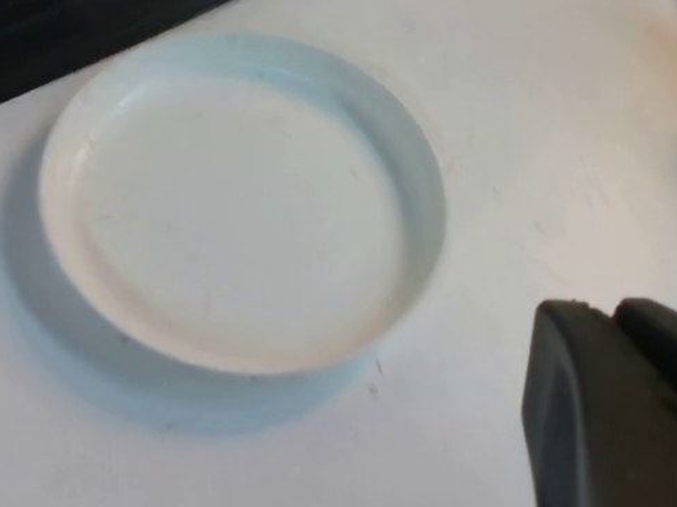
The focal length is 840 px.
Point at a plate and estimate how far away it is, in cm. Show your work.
Position in the image: (245, 203)
Endpoints: (40, 203), (444, 203)
Size in pixels = 444 − 40 = 404 px
Physical size ≈ 18.4 cm
Depth = focal length × physical size / size in pixels = 840 × 18.4 / 404 = 38.3 cm
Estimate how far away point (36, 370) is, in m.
0.35
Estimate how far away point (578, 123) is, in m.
0.46
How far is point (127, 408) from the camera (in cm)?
34.0
